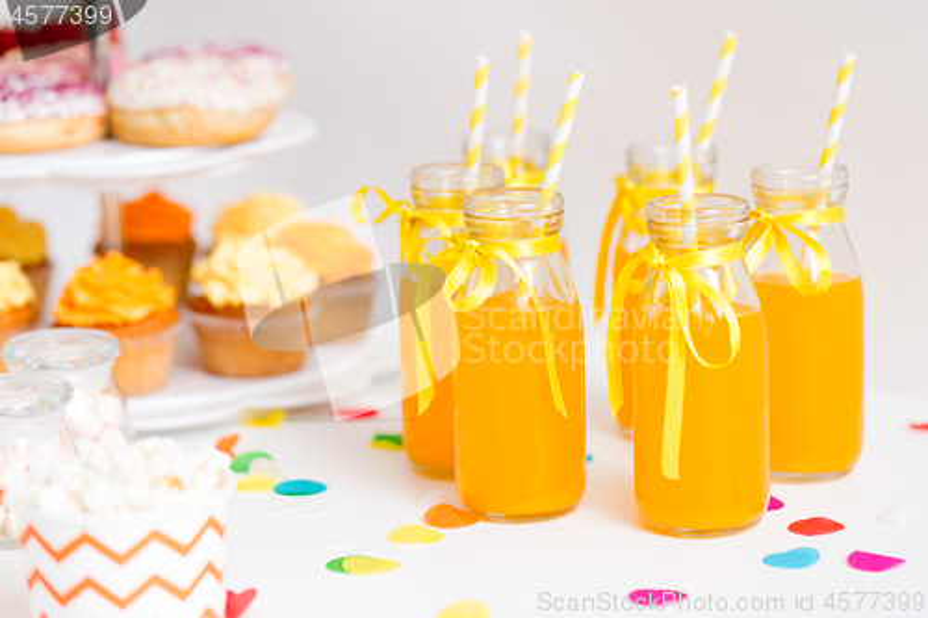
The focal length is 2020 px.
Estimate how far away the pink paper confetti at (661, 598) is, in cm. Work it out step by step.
Opposite edges: (628, 597), (687, 597)
Real size ~ 2.3 cm
Apparent size = 687 - 628 = 59 px
Depth = focal length * real size / apparent size = 2020 * 2.3 / 59 = 78.7 cm
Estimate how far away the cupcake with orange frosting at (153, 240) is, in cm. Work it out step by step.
Opposite edges: (170, 200), (178, 301)
Real size ~ 6.1 cm
Apparent size = sqrt((178 - 170)**2 + (301 - 200)**2) = 101 px
Depth = focal length * real size / apparent size = 2020 * 6.1 / 101 = 122.0 cm
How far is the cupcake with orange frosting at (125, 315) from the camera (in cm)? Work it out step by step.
Opposite edges: (71, 275), (169, 375)
Real size ~ 7.1 cm
Apparent size = sqrt((169 - 71)**2 + (375 - 275)**2) = 140 px
Depth = focal length * real size / apparent size = 2020 * 7.1 / 140 = 102.4 cm
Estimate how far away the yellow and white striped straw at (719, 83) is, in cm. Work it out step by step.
Opposite edges: (733, 32), (702, 150)
Real size ~ 5.5 cm
Apparent size = sqrt((733 - 702)**2 + (150 - 32)**2) = 122 px
Depth = focal length * real size / apparent size = 2020 * 5.5 / 122 = 91.1 cm
